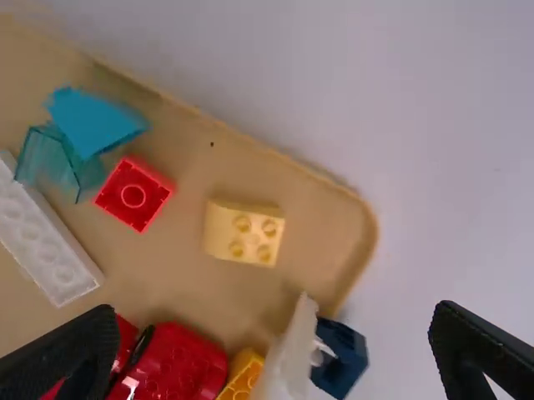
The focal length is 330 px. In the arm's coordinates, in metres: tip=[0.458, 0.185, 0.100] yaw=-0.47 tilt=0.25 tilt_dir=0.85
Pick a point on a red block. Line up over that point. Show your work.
Red block: pixel (135, 194)
Spot straight below the gripper: (263, 224)
Offset right in the picture ≈ -0.073 m
Offset up in the picture ≈ 0.020 m
Picture right, in the arm's axes = (cos(yaw), sin(yaw)) = (cos(-0.47), sin(-0.47)) = (0.892, -0.453)
Picture up, in the arm's axes = (-sin(yaw), cos(yaw)) = (0.453, 0.892)
Move = offset right * picture right + offset up * picture up = -0.073 * (0.892, -0.453) + 0.020 * (0.453, 0.892) = (-0.056, 0.051) m
Target = tip + move = (0.458, 0.185) + (-0.056, 0.051) = (0.402, 0.236) m
Length of the move = sqrt((-0.056)^2 + 0.051^2) = 0.076 m
Lined up to begin with (within 0.02 m)? 0.076 >= 0.02, so no
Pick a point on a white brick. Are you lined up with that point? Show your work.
White brick: pixel (46, 242)
Spot straight below the gripper: (263, 224)
Offset right in the picture ≈ -0.133 m
Offset up in the picture ≈ -0.010 m
Picture right, in the arm's axes = (cos(yaw), sin(yaw)) = (cos(-0.47), sin(-0.47)) = (0.892, -0.453)
Picture up, in the arm's axes = (-sin(yaw), cos(yaw)) = (0.453, 0.892)
Move = offset right * picture right + offset up * picture up = -0.133 * (0.892, -0.453) + (-0.010) * (0.453, 0.892) = (-0.123, 0.051) m
Target = tip + move = (0.458, 0.185) + (-0.123, 0.051) = (0.335, 0.236) m
Length of the move = sqrt((-0.123)^2 + 0.051^2) = 0.133 m
Lined up (within 0.02 m)? 0.133 >= 0.02, so no
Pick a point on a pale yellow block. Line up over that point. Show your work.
Pale yellow block: pixel (244, 234)
Spot straight below the gripper: (263, 224)
Offset right in the picture ≈ -0.012 m
Offset up in the picture ≈ -0.006 m
Picture right, in the arm's axes = (cos(yaw), sin(yaw)) = (cos(-0.47), sin(-0.47)) = (0.892, -0.453)
Picture up, in the arm's axes = (-sin(yaw), cos(yaw)) = (0.453, 0.892)
Move = offset right * picture right + offset up * picture up = -0.012 * (0.892, -0.453) + (-0.006) * (0.453, 0.892) = (-0.013, 0.000) m
Target = tip + move = (0.458, 0.185) + (-0.013, 0.000) = (0.445, 0.185) m
Length of the move = sqrt((-0.013)^2 + 0.000^2) = 0.013 m
Lined up to begin with (within 0.02 m)? 0.013 < 0.02, so yes
